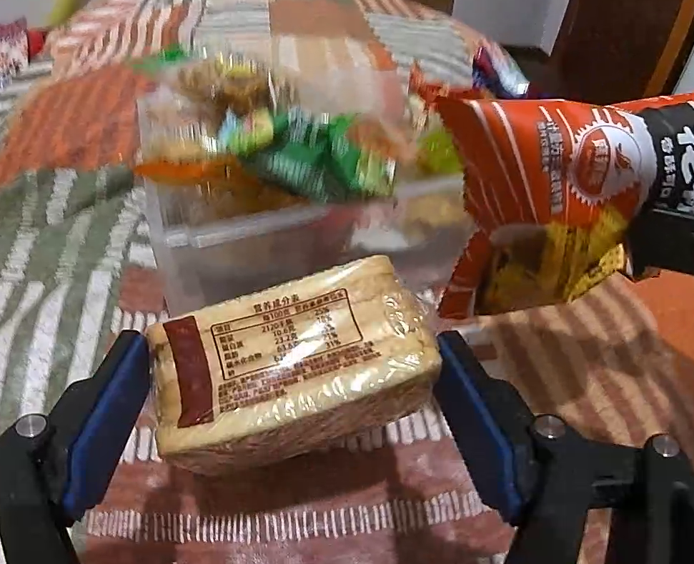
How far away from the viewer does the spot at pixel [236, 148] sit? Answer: 14.6 cm from the camera.
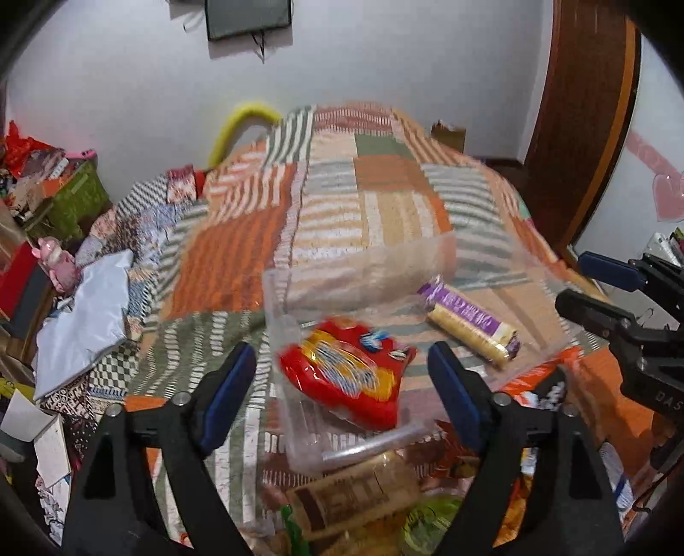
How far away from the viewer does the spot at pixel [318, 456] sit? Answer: 11.0 cm from the camera.
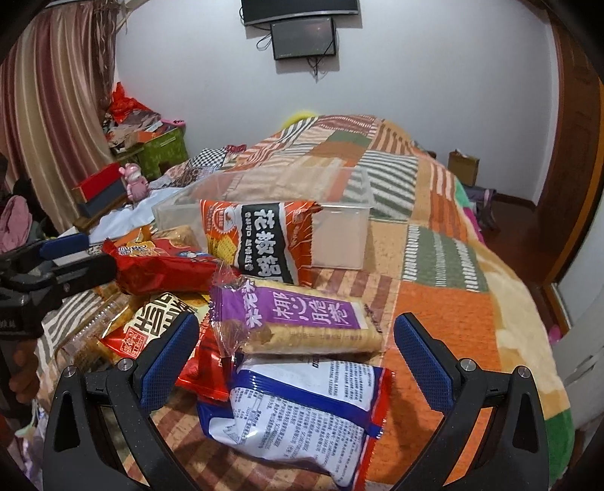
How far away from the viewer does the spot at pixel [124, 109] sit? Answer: 132.7 cm from the camera.
